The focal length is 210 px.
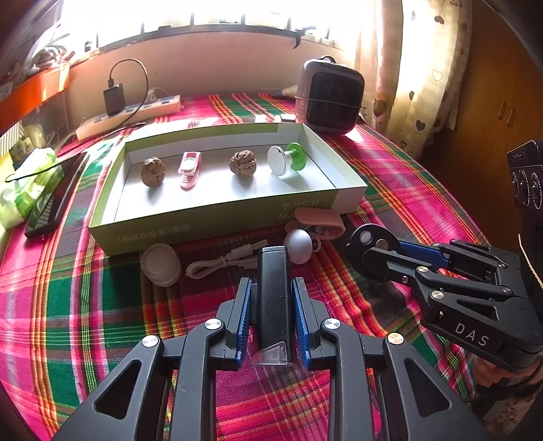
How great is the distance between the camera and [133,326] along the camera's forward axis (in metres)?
0.109

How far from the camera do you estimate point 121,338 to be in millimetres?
101

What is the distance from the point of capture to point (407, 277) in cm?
10.7

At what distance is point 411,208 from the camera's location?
234mm

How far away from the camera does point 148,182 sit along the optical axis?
0.181 meters

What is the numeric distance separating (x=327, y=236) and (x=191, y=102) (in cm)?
46.1

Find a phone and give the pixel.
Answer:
(58,195)

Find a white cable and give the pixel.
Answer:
[224, 263]

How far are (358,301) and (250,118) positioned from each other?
34.2 centimetres

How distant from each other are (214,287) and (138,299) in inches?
2.30

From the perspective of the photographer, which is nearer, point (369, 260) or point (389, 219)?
point (369, 260)

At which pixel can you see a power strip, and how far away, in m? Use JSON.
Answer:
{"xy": [129, 114], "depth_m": 0.306}

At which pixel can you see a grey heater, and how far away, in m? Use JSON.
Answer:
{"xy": [329, 97], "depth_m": 0.281}

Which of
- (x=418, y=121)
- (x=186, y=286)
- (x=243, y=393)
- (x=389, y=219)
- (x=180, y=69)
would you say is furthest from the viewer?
(x=418, y=121)

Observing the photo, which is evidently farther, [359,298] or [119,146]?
[119,146]

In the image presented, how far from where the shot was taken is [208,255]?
15.4cm

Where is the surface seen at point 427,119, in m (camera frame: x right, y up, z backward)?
(0.666, 0.474, -0.611)

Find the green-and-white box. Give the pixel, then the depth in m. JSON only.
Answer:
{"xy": [217, 217], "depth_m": 0.147}

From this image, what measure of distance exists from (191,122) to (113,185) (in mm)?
206

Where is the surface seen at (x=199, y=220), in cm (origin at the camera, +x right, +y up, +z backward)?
(-5.2, 0.7, -14.4)

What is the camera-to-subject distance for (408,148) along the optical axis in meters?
0.760

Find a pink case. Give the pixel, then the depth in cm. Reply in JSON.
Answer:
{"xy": [319, 221], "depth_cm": 16.2}

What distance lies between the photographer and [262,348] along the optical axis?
8.8 centimetres
